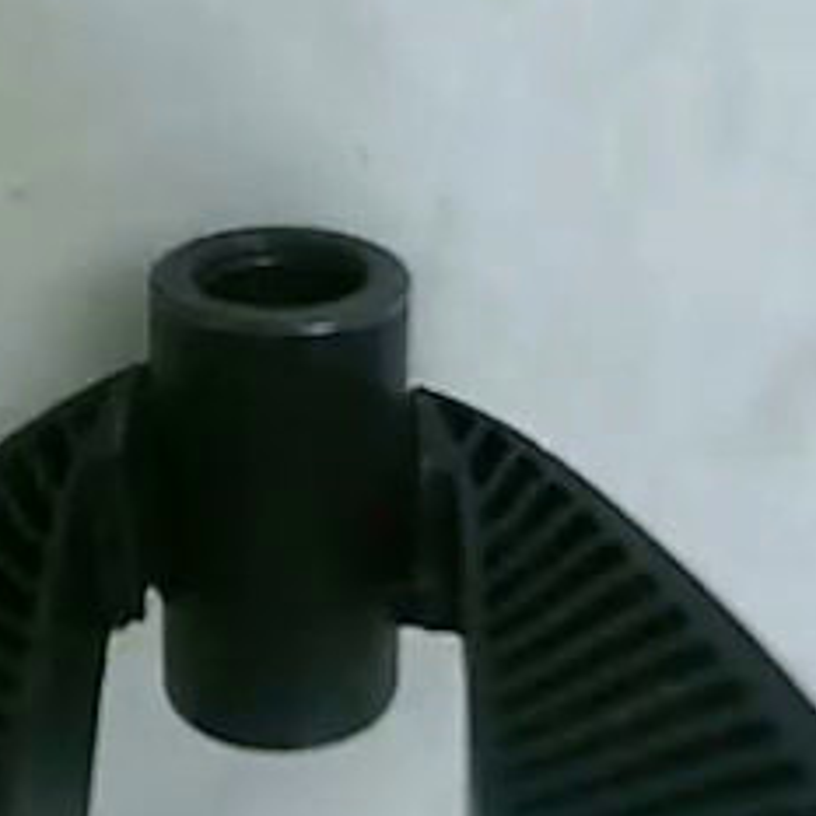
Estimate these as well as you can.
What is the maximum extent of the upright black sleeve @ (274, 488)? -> 4.0 centimetres.
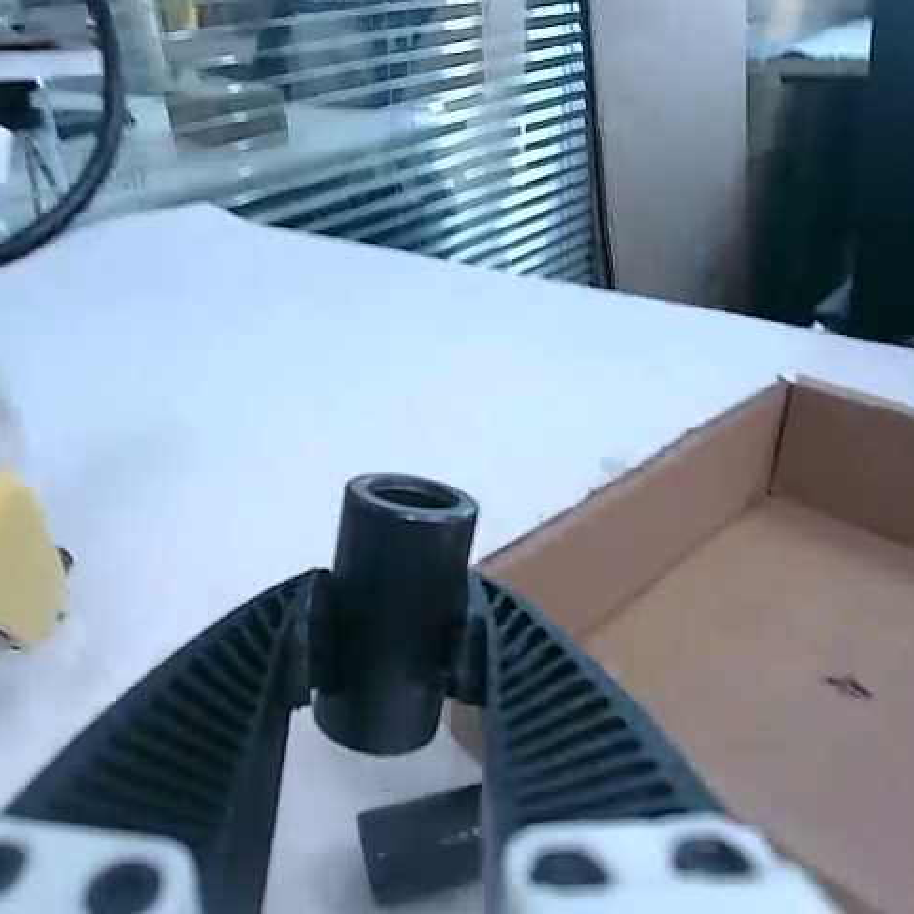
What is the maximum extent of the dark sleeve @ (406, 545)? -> 3.9 centimetres.
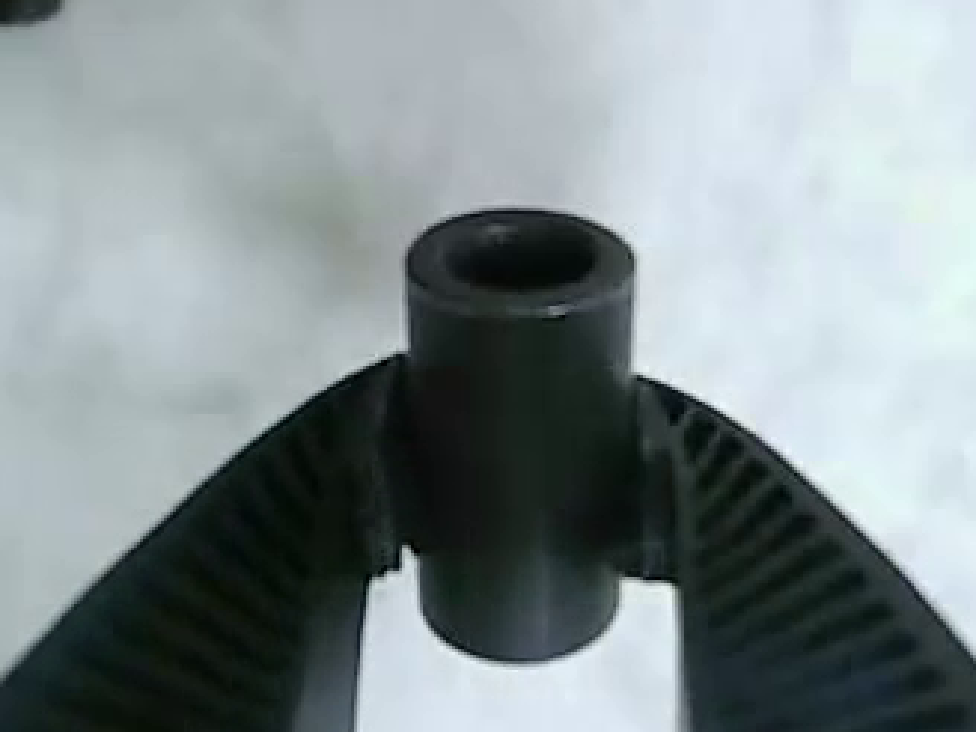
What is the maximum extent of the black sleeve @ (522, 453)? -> 4.1 centimetres.
